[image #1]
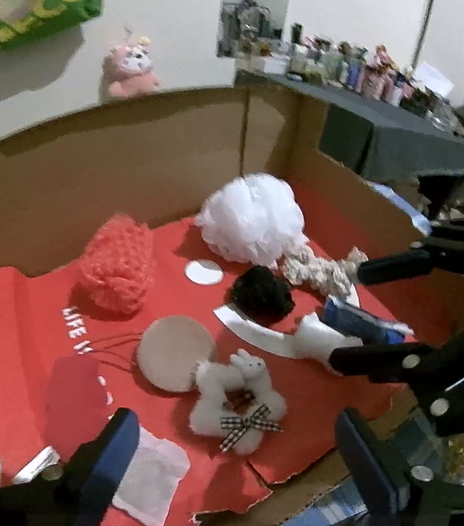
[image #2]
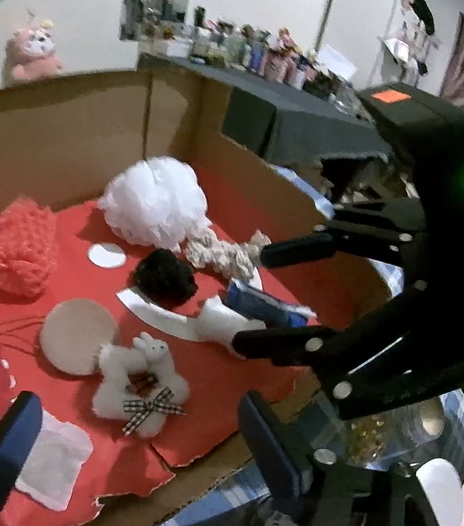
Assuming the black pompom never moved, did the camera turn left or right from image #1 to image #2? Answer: Right
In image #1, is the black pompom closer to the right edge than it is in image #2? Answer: Yes
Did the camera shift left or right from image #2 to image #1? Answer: Left
